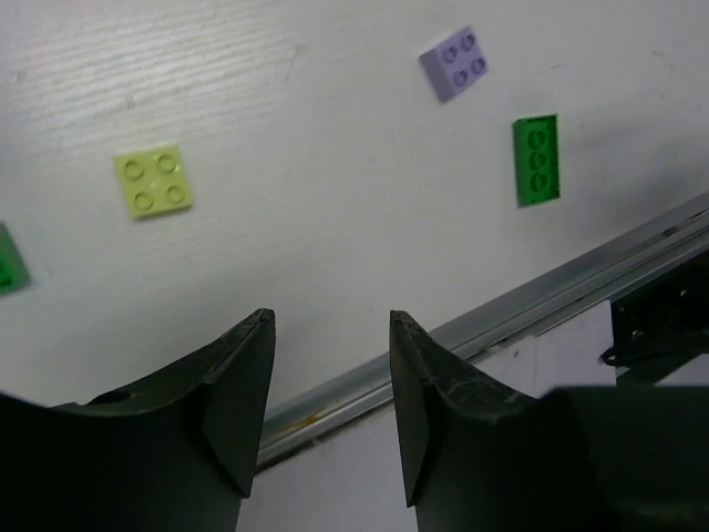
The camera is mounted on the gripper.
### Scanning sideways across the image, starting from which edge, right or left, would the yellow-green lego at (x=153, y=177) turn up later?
Right.

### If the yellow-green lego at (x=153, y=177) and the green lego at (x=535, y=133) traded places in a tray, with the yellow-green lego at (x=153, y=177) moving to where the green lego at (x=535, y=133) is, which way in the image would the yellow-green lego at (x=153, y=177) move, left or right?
Right.

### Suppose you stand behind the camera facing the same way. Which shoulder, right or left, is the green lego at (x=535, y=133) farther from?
Left.

